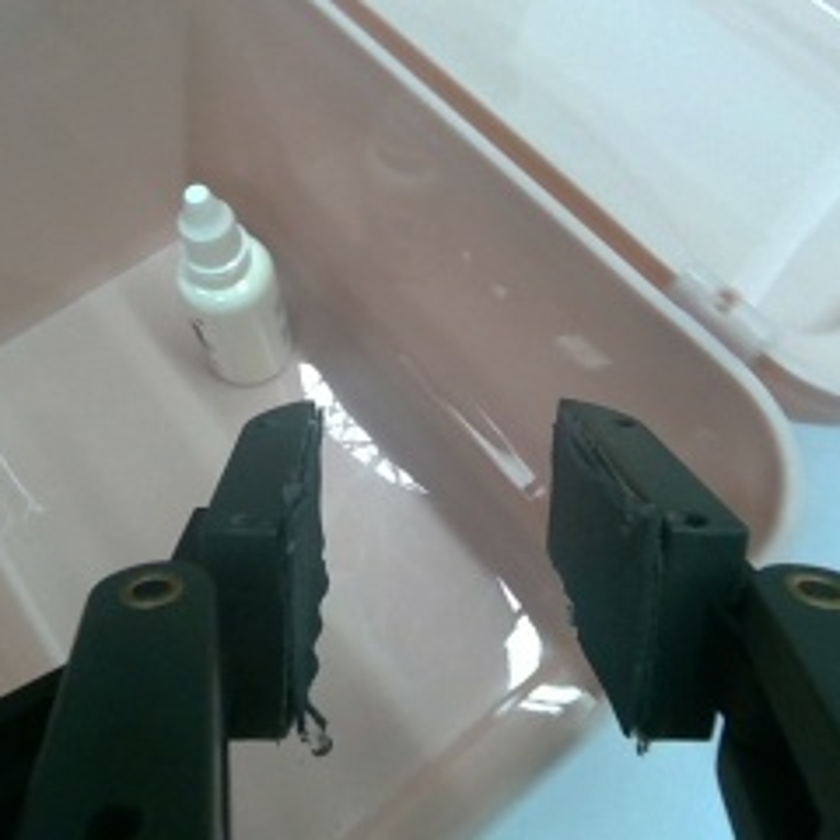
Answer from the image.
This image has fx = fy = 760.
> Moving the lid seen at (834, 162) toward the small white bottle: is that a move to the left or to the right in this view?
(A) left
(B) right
A
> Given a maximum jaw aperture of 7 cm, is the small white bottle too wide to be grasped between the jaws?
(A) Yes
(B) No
B
